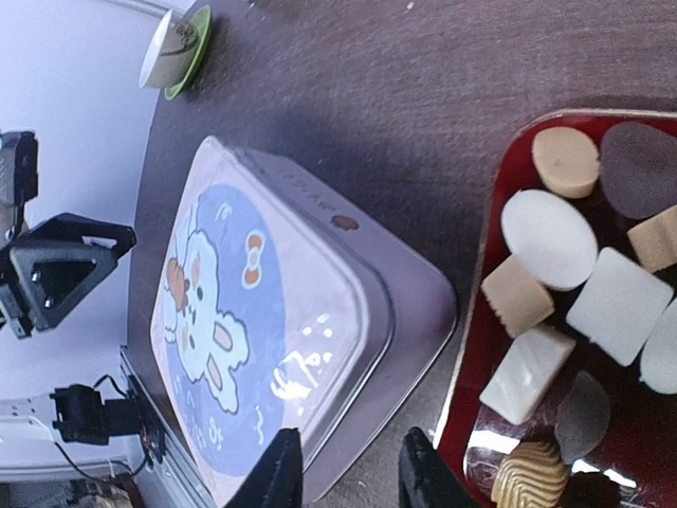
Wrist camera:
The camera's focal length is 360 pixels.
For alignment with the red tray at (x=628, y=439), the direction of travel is right.
